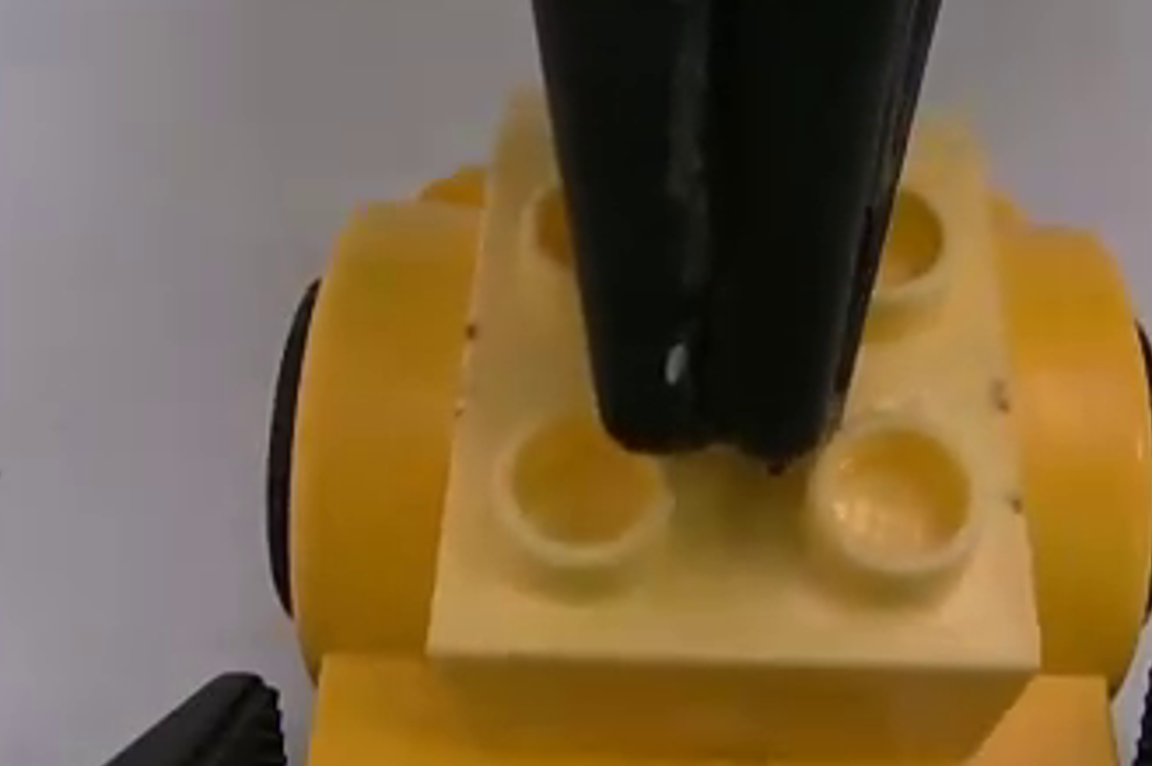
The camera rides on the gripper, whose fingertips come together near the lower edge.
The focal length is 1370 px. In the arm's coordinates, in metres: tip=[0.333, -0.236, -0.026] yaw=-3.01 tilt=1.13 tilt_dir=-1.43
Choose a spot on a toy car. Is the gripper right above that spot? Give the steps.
Toy car: at (386, 480)
Where the gripper would land: (712, 743)
Error right in the image: about -0.020 m
Error up in the image: about 0.010 m
Image right, in the arm's axes = (cos(yaw), sin(yaw)) = (cos(-3.01), sin(-3.01)) = (-0.991, -0.131)
Image up, in the arm's axes = (-sin(yaw), cos(yaw)) = (0.131, -0.991)
Move = error right * image right + error up * image up = -0.020 * (-0.991, -0.131) + 0.010 * (0.131, -0.991) = (0.021, -0.007) m
Goal = tip + move = (0.333, -0.236) + (0.021, -0.007) = (0.354, -0.243) m
Length of the move = sqrt(0.021^2 + (-0.007)^2) = 0.022 m
Lined up (within 0.02 m)? 0.022 >= 0.02, so no
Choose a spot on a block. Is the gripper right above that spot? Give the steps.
Block: at (730, 620)
Where the gripper would land: (712, 743)
Error right in the image: about 0.002 m
Error up in the image: about -0.002 m
Image right, in the arm's axes = (cos(yaw), sin(yaw)) = (cos(-3.01), sin(-3.01)) = (-0.991, -0.131)
Image up, in the arm's axes = (-sin(yaw), cos(yaw)) = (0.131, -0.991)
Move = error right * image right + error up * image up = 0.002 * (-0.991, -0.131) + (-0.002) * (0.131, -0.991) = (-0.002, 0.002) m
Goal = tip + move = (0.333, -0.236) + (-0.002, 0.002) = (0.331, -0.234) m
Length of the move = sqrt((-0.002)^2 + 0.002^2) = 0.003 m
Lined up (within 0.02 m)? 0.003 < 0.02, so yes
